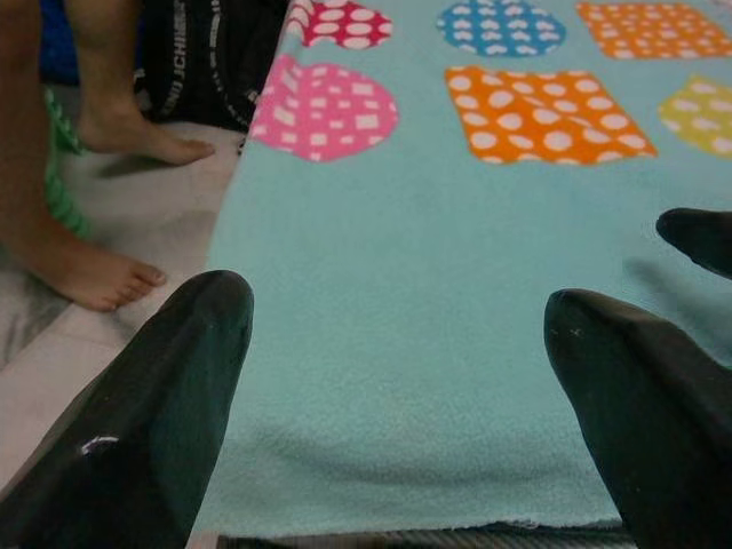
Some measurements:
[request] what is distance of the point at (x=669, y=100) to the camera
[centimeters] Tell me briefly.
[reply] The estimated depth of the point at (x=669, y=100) from the camera is 39 cm.
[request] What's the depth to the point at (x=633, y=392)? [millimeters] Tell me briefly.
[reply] The distance between the lens and the point at (x=633, y=392) is 70 mm.
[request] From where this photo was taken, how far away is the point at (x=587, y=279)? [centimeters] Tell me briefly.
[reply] The camera sees the point at (x=587, y=279) at a depth of 26 cm.
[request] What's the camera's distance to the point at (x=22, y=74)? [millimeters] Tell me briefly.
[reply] Seen from the camera, the point at (x=22, y=74) lies at a depth of 508 mm.
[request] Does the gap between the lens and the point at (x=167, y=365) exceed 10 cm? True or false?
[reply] false
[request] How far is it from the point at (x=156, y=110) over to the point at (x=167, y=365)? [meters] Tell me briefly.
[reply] Measured point to point, the point at (x=156, y=110) and the point at (x=167, y=365) are 1.14 m apart.
